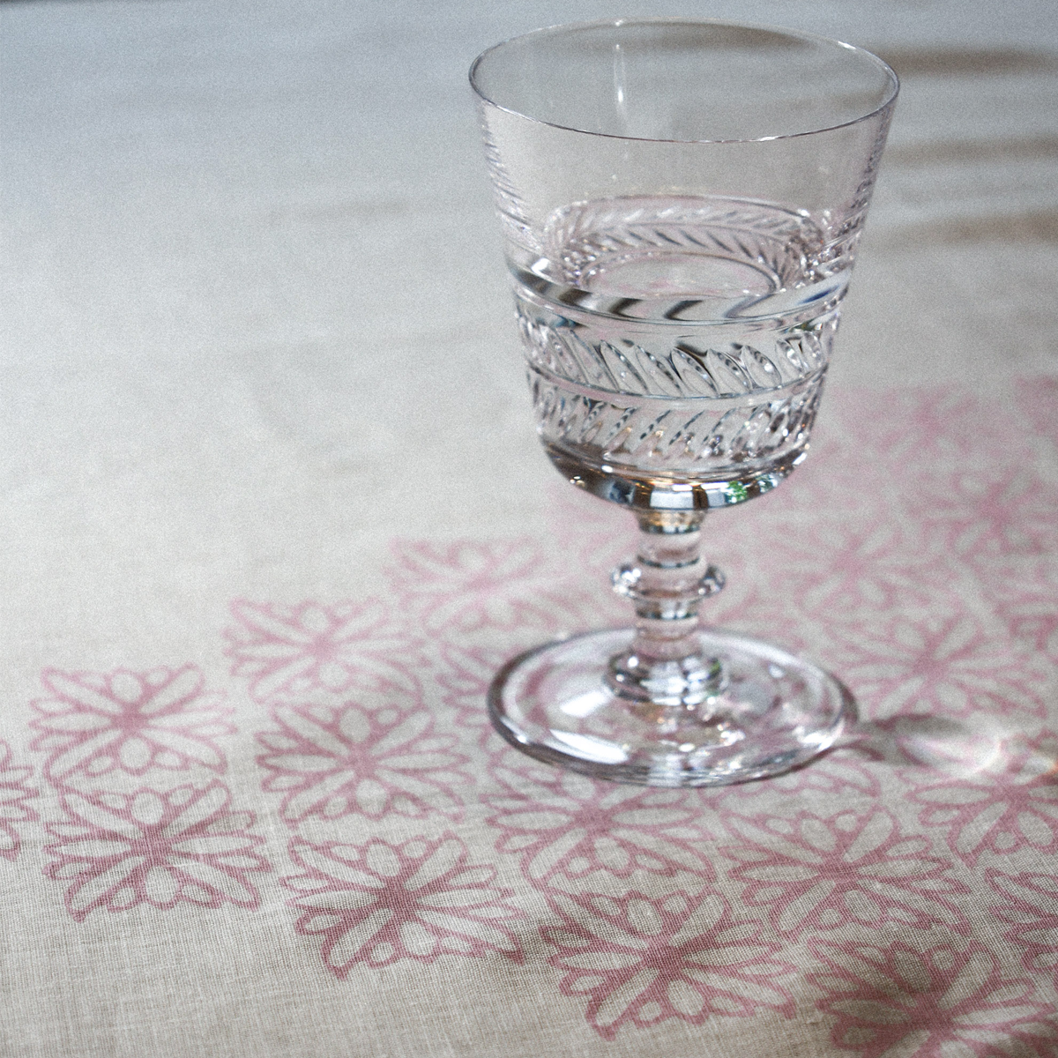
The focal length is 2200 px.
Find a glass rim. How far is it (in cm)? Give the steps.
Position in the image: (688, 21)
Endpoints: (472, 65), (897, 81)
Size in pixels = √((897 - 472)² + (81 - 65)²) = 425 px
True size ≈ 7.9 cm
Depth = focal length × true size / size in pixels = 2200 × 7.9 / 425 = 40.9 cm
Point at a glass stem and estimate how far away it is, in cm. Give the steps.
Position in the image: (666, 619)
Endpoints: (661, 720), (670, 511)
Size in pixels = √((670 - 661)² + (720 - 511)²) = 209 px
True size ≈ 4.2 cm
Depth = focal length × true size / size in pixels = 2200 × 4.2 / 209 = 44.2 cm
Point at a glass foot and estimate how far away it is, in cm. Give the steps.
Position in the image: (670, 736)
Endpoints: (488, 708), (853, 718)
Size in pixels = √((853 - 488)² + (718 - 708)²) = 365 px
True size ≈ 7.4 cm
Depth = focal length × true size / size in pixels = 2200 × 7.4 / 365 = 44.6 cm
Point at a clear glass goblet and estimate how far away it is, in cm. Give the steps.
Position in the image: (677, 353)
Endpoints: (666, 781), (682, 25)
Size in pixels = √((682 - 666)² + (781 - 25)²) = 756 px
True size ≈ 14.1 cm
Depth = focal length × true size / size in pixels = 2200 × 14.1 / 756 = 41.0 cm
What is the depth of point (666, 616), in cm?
44.4
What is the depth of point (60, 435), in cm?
56.2
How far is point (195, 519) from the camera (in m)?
0.526
